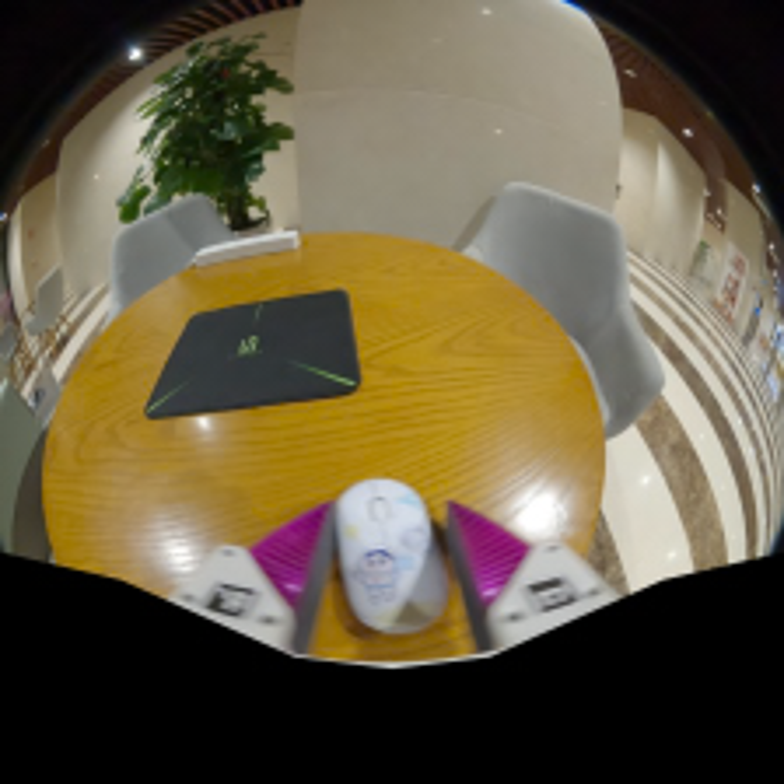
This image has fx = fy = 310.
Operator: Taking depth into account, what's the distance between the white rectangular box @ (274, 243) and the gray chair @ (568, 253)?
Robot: 920 millimetres
